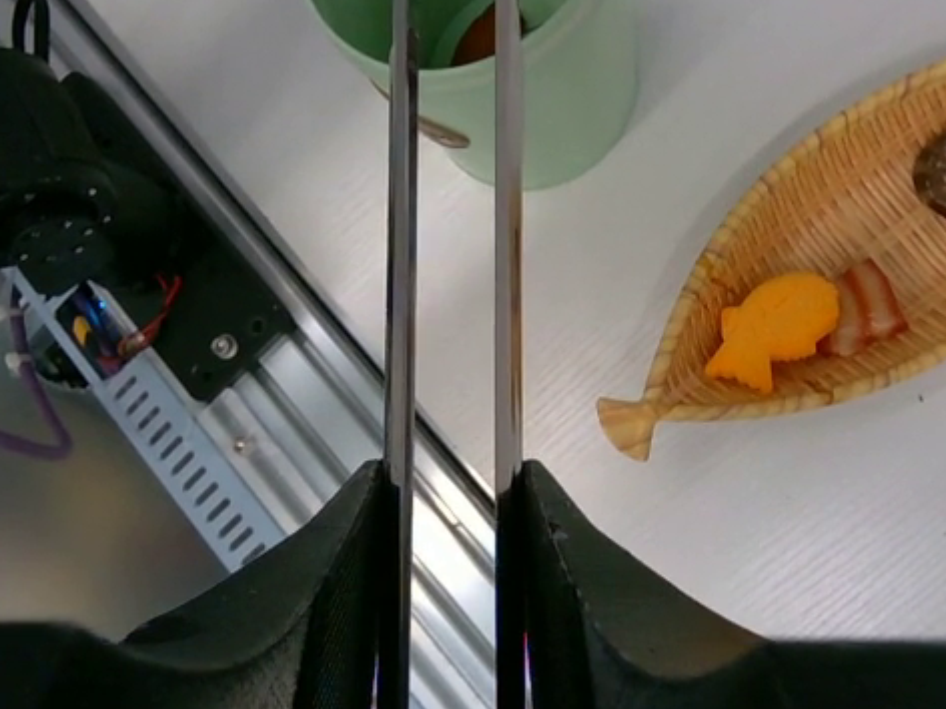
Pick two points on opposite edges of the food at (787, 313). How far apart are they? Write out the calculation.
Physical span ≈ 6.1 cm
Edges: (718, 377), (826, 279)
Span in the image = √((826 - 718)² + (377 - 279)²) = 146 px
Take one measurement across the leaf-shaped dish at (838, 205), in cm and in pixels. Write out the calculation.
Physical span ≈ 10.6 cm
Edges: (808, 139), (939, 362)
Span in the image = √((939 - 808)² + (362 - 139)²) = 259 px
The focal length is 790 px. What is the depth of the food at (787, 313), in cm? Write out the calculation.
Depth = focal length × physical span / span in the image = 790 × 6.1 / 146 = 33.0 cm
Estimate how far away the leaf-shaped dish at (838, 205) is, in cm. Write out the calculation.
Depth = focal length × physical span / span in the image = 790 × 10.6 / 259 = 32.3 cm
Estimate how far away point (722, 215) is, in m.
0.367
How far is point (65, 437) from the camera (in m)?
0.452
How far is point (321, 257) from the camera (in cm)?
41.7
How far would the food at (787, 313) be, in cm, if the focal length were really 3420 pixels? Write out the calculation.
Depth = focal length × physical span / span in the image = 3420 × 6.1 / 146 = 142.9 cm
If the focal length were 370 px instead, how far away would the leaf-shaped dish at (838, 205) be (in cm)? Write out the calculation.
Depth = focal length × physical span / span in the image = 370 × 10.6 / 259 = 15.1 cm
